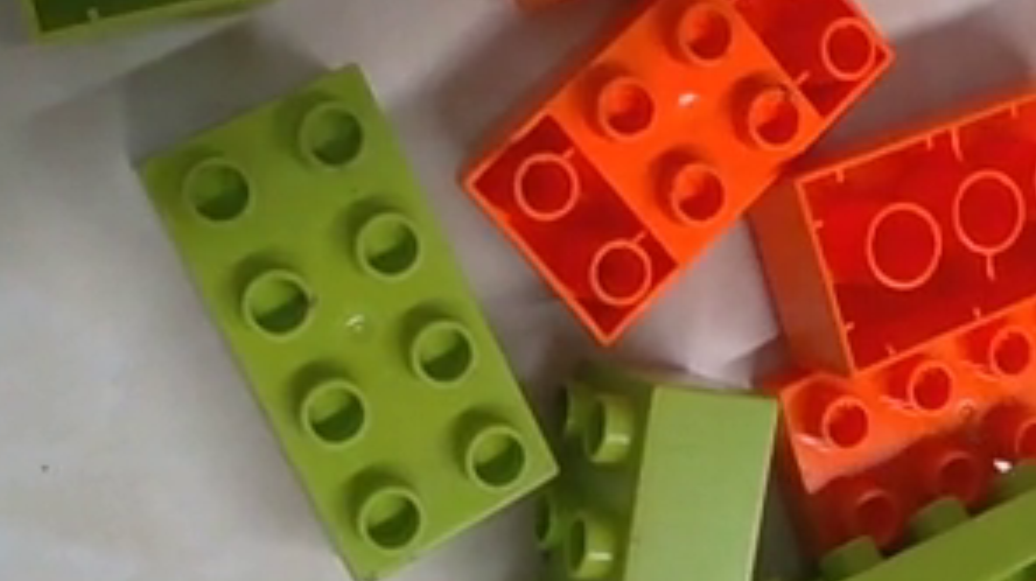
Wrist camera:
- I'd like to know the width of the lime green lego at (313, 246). Measure in m. Roughly is fine. Digits only.
= 0.03
- Can you estimate how long the lime green lego at (313, 246) is, in m? Roughly is fine. Digits only.
= 0.06
- i need the depth for the lime green lego at (313, 246)
Measure in m. Roughly is fine. Digits only.
= 0.18
